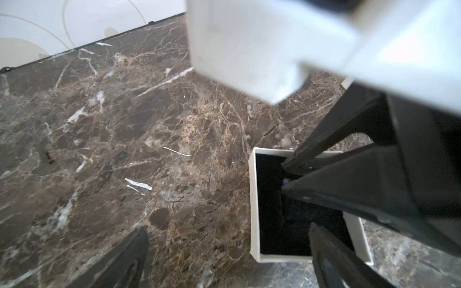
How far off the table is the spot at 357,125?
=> 81 millimeters
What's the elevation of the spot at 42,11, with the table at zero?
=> 22 millimeters
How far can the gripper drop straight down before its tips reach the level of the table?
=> 42 millimeters
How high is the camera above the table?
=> 150 millimeters
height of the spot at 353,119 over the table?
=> 84 millimeters
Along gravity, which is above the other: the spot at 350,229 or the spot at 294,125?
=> The spot at 350,229
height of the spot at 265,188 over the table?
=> 24 millimeters
